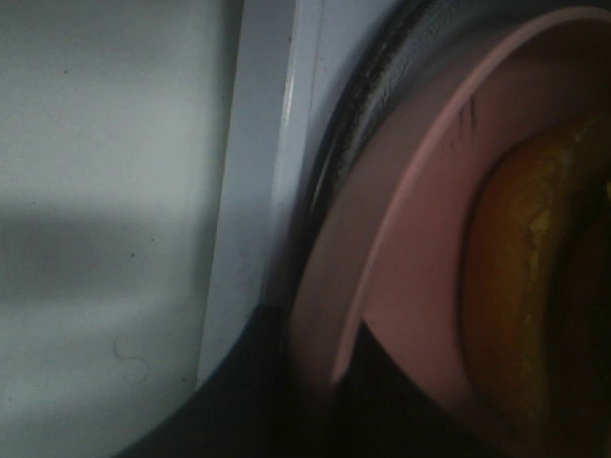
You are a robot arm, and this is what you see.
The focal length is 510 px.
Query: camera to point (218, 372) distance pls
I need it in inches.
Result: approx. 3.4 in
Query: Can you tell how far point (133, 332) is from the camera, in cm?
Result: approx. 14.4 cm
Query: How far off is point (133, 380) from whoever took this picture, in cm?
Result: approx. 14.6 cm
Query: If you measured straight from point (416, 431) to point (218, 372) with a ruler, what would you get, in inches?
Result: approx. 1.4 in
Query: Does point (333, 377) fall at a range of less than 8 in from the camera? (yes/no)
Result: yes
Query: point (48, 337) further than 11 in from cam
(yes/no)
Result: no
